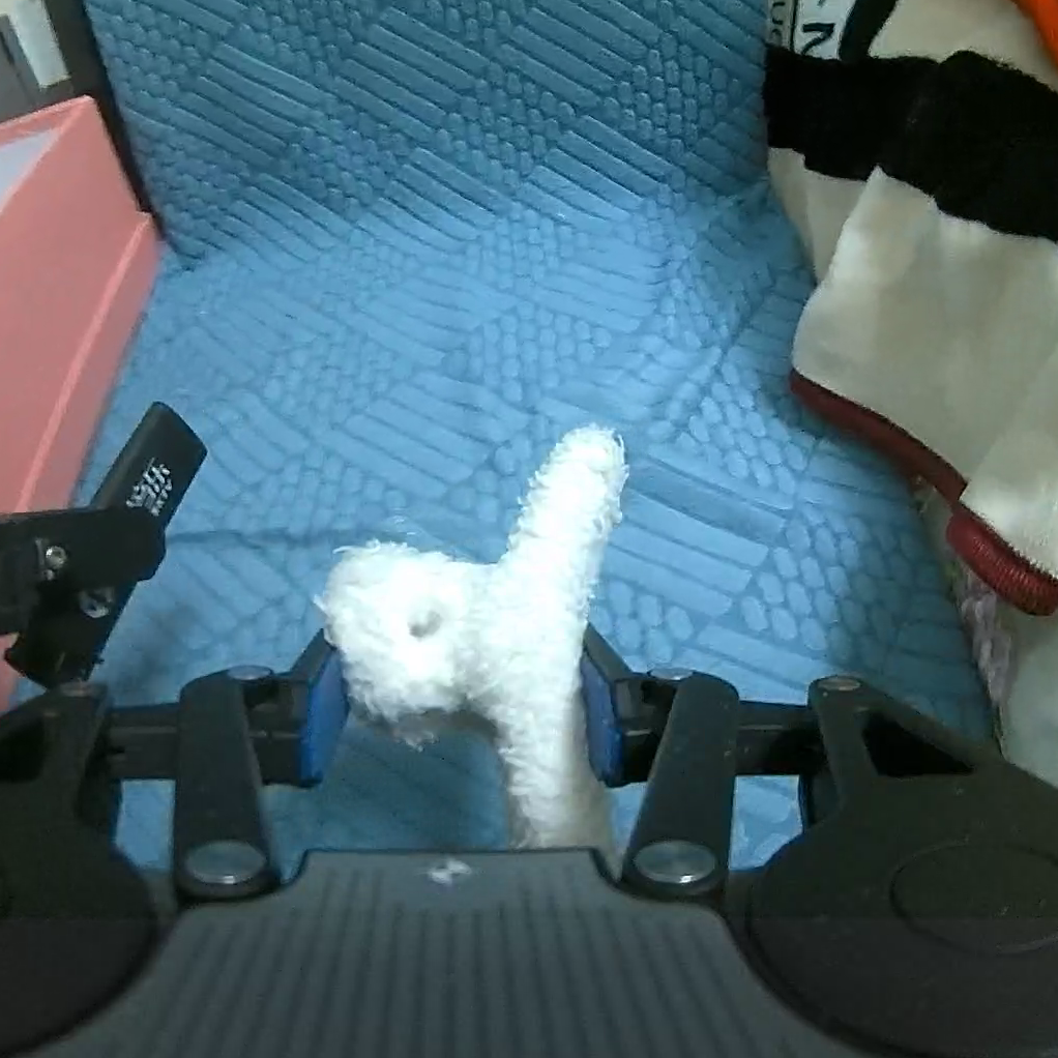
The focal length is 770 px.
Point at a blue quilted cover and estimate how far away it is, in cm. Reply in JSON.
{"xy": [437, 81], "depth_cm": 37.3}
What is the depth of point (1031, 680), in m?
0.178
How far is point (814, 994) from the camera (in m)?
0.039
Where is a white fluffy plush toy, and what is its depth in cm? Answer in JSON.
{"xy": [437, 637], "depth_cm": 12.7}
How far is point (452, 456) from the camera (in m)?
0.311
